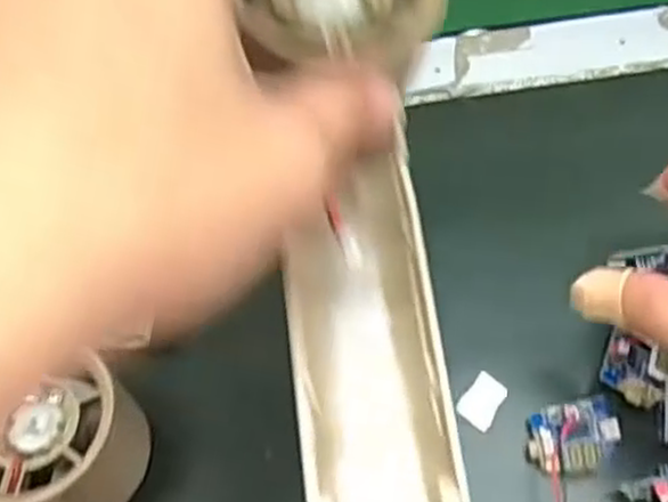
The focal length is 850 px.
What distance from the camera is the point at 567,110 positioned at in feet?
1.278

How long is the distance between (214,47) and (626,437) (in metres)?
0.236

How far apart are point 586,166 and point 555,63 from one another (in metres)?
0.051

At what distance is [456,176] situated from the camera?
0.389m

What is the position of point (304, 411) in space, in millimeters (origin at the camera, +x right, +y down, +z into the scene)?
(-6, 34, 184)

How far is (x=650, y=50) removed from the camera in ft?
1.293

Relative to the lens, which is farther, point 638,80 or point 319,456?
point 638,80

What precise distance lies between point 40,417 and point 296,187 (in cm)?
17.2

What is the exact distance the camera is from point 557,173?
39.1 centimetres

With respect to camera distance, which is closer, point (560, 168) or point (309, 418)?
point (309, 418)

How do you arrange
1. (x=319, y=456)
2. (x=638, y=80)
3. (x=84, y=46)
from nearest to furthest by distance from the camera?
(x=84, y=46) → (x=319, y=456) → (x=638, y=80)

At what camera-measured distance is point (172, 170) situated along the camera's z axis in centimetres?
13.1

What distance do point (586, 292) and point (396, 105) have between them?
106 millimetres

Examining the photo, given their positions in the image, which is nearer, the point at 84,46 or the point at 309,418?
the point at 84,46

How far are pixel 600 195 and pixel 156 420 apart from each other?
21.8 cm

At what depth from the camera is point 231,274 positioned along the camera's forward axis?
0.144 meters

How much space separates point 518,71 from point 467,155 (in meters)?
0.048

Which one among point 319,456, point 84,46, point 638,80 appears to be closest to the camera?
point 84,46

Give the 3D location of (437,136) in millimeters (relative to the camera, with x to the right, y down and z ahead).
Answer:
(47, -53, 387)

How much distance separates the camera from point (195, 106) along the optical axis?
13.5 centimetres

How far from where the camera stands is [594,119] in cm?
38.8

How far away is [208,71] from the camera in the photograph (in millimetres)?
138

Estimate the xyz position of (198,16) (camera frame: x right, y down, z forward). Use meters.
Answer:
(-0.022, -0.038, 0.138)
